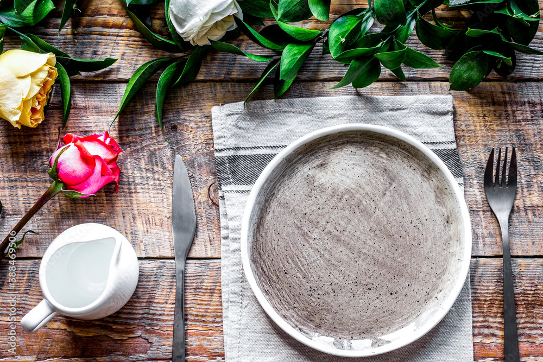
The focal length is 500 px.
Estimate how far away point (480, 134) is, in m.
0.47
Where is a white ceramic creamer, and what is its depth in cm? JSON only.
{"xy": [84, 275], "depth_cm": 44.2}
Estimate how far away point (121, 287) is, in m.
0.42
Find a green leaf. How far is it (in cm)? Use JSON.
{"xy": [165, 87], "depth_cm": 45.7}
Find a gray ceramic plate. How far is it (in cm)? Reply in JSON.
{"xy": [357, 240], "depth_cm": 44.7}
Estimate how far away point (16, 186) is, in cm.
47.3
